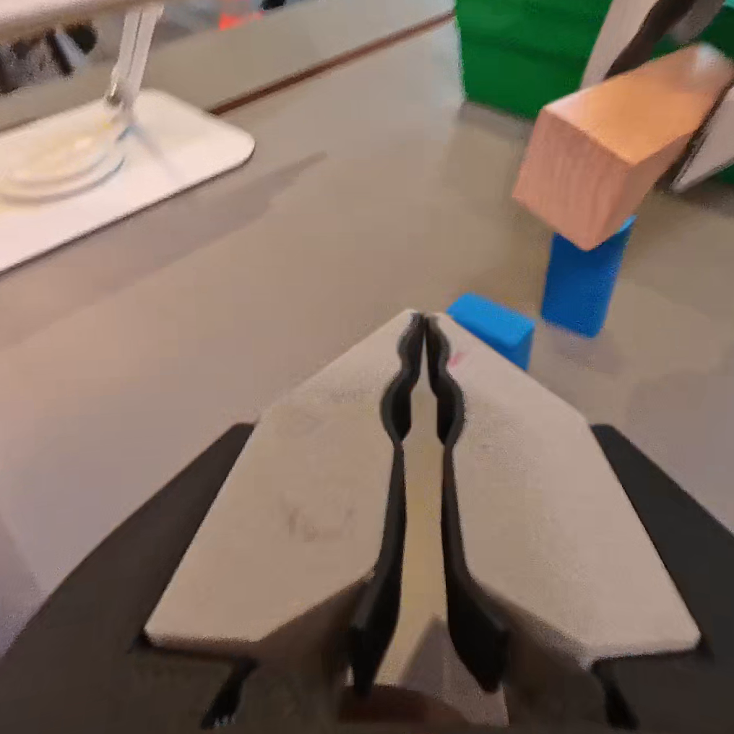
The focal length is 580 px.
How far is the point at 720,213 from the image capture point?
1.088 feet

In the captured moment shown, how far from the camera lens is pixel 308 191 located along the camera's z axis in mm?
384

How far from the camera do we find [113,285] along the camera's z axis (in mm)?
331

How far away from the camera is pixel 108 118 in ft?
1.534

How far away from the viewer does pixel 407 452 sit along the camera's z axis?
0.236 metres

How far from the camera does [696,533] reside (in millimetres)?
72

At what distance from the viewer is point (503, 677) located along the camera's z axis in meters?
0.072

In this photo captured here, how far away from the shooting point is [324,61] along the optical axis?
0.544 m
